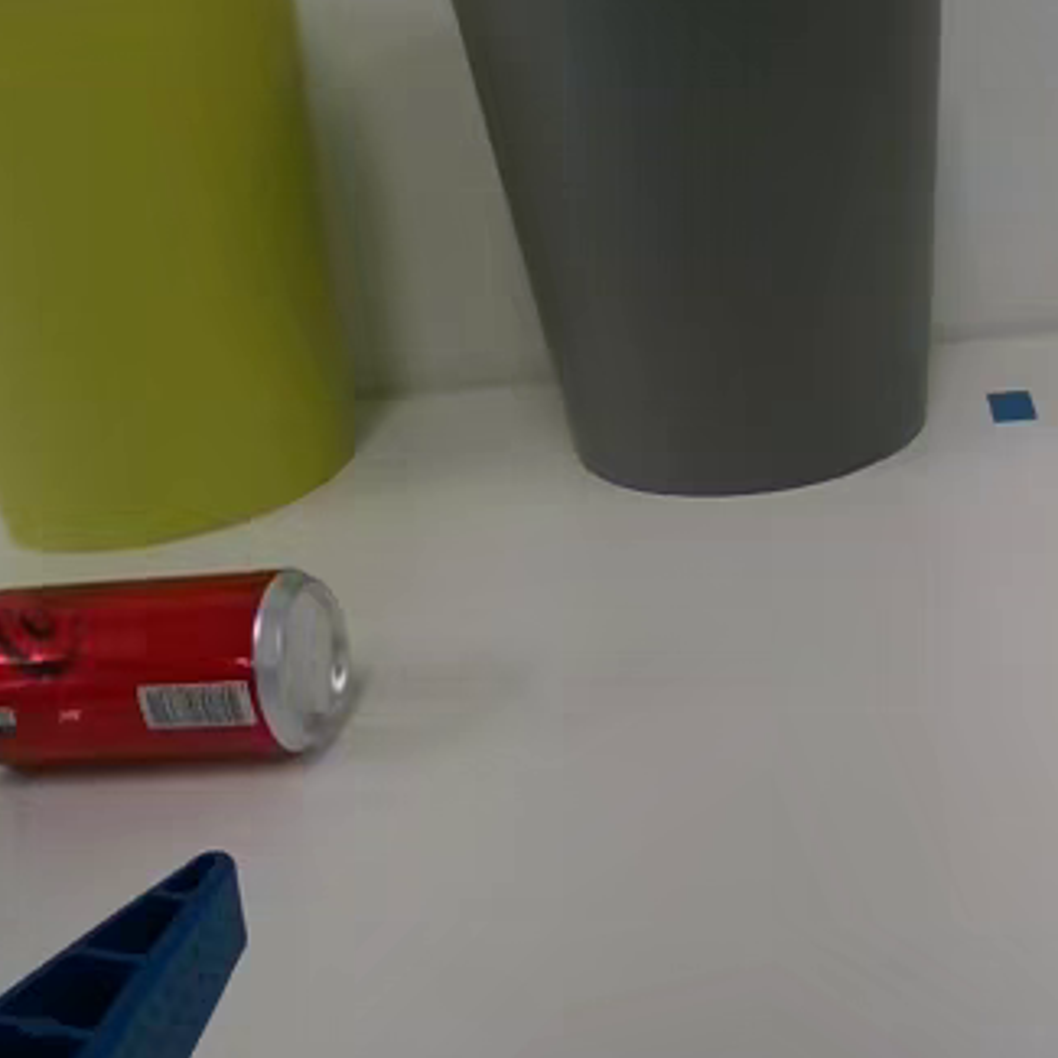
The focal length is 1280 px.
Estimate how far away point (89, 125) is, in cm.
45.5
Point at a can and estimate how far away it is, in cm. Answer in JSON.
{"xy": [249, 659], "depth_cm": 33.9}
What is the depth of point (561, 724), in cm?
36.8
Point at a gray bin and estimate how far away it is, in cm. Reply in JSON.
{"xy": [717, 148], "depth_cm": 44.2}
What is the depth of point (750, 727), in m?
0.355
